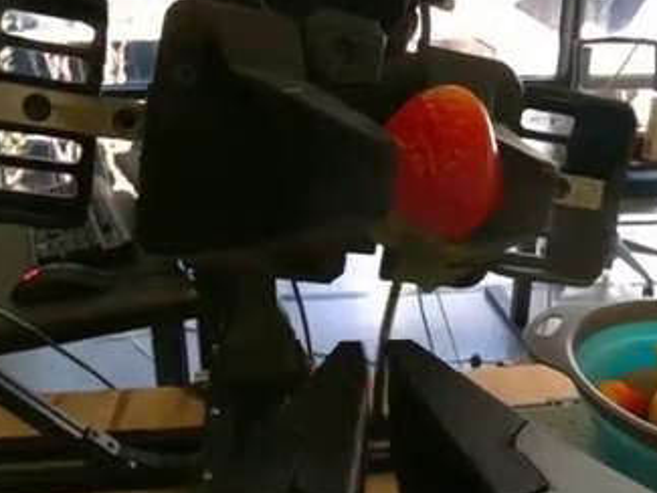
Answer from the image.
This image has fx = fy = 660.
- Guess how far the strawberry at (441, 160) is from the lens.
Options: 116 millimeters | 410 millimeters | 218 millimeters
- 116 millimeters
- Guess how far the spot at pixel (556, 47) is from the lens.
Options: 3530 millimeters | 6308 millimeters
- 3530 millimeters
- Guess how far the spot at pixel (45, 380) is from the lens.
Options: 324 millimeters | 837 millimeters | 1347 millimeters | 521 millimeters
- 837 millimeters
